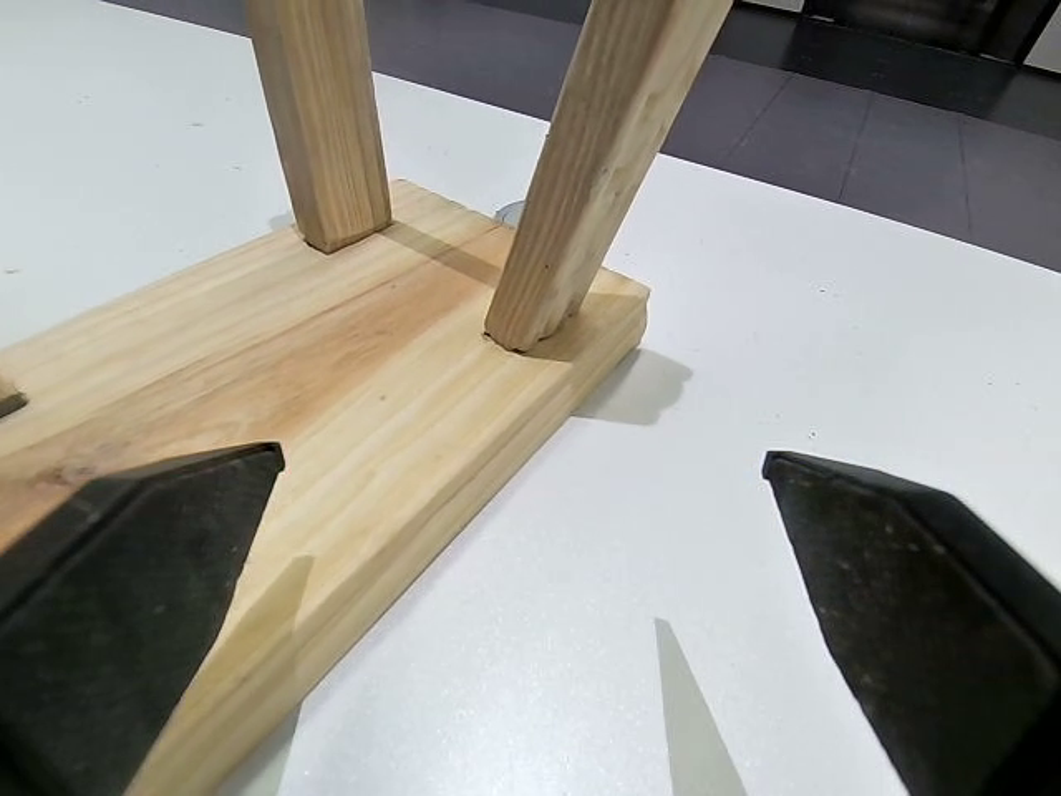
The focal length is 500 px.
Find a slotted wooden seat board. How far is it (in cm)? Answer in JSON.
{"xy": [352, 355], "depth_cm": 17.5}
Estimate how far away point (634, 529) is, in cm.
15.5
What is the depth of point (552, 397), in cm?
17.0
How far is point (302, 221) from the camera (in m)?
0.215
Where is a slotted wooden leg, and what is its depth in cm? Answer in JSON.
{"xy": [642, 48], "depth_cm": 12.3}
